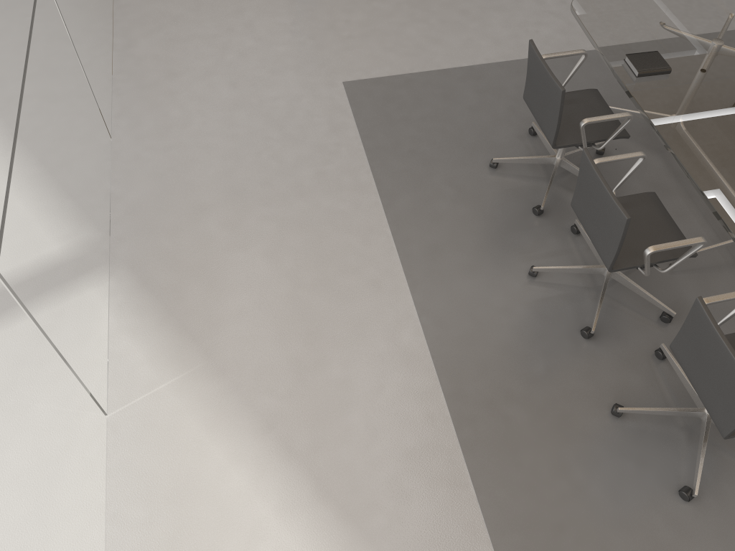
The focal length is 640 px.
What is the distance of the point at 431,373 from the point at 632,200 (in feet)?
4.26

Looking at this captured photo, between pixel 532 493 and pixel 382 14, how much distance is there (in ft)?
11.9

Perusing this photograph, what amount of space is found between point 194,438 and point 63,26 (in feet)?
7.20

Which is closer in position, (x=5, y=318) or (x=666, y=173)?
(x=5, y=318)

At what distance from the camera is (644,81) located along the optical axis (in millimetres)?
3202

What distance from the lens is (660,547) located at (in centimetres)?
257

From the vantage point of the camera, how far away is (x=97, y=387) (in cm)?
279

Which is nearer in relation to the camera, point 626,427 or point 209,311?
point 626,427

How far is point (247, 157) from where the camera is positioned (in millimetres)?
3868

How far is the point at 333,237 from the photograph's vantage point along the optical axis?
11.5ft

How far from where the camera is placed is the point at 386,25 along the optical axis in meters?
4.72

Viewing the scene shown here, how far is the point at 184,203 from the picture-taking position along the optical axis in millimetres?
3637

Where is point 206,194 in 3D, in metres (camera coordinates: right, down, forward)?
(-0.93, -0.47, 3.68)

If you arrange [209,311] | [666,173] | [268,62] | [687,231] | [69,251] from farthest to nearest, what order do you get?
[268,62] > [666,173] > [687,231] > [209,311] > [69,251]

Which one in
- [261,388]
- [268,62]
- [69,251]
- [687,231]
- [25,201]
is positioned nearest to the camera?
[25,201]

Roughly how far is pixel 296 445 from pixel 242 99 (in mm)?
2414

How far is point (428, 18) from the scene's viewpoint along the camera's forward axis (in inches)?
188

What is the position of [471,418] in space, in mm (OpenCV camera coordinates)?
(473, 649, 2884)

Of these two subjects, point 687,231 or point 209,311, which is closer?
point 209,311

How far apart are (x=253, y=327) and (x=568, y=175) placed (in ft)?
6.81

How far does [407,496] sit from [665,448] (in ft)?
3.83

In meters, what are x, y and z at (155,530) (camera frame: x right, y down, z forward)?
(-0.86, 1.03, 2.58)

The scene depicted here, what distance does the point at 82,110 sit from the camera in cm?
335
